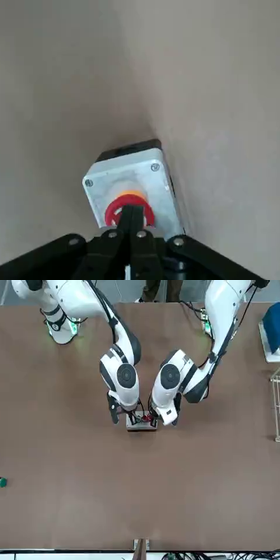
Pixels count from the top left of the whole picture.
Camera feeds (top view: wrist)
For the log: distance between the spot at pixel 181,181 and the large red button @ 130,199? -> 9.6 cm
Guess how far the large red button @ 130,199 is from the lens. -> 17.7 cm
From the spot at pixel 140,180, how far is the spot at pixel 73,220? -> 14.1 cm
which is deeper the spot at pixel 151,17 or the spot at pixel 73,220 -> the spot at pixel 73,220
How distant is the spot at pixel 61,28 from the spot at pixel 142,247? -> 21.1 cm
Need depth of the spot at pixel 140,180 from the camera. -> 18.6 cm
